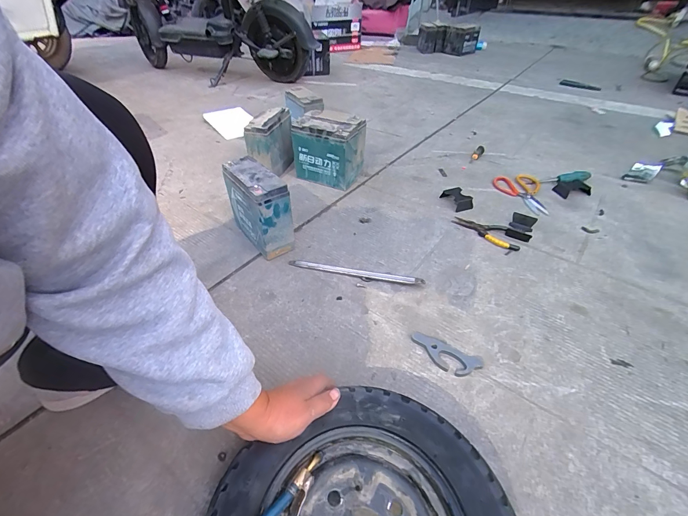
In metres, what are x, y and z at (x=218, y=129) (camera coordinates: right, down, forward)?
(-0.503, -0.517, 1.308)

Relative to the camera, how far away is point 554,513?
16.03 inches

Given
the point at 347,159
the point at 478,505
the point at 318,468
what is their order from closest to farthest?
1. the point at 478,505
2. the point at 318,468
3. the point at 347,159

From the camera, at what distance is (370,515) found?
15.84 inches

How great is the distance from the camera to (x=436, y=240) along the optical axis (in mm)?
807

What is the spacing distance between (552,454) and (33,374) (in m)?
0.719

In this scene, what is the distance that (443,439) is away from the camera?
0.397m

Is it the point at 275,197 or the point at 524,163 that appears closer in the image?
the point at 275,197

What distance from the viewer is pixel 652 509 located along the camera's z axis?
41.3cm

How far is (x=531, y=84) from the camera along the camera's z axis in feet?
6.126

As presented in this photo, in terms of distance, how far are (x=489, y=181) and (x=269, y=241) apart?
0.708 m

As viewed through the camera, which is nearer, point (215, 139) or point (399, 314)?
point (399, 314)

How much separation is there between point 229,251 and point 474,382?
576 mm

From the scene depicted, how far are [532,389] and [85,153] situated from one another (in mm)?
628

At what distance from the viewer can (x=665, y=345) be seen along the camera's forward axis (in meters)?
0.592

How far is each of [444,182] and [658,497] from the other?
79.7cm

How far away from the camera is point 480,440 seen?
469 mm

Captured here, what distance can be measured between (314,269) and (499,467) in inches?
18.20

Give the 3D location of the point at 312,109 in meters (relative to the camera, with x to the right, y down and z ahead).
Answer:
(-0.105, -0.485, 1.067)

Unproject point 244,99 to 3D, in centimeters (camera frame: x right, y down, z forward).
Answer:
(-47.7, -75.7, 156.0)

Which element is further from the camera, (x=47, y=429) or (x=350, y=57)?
(x=350, y=57)

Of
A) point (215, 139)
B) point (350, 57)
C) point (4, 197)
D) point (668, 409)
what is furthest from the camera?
point (350, 57)

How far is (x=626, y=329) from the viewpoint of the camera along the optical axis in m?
0.618
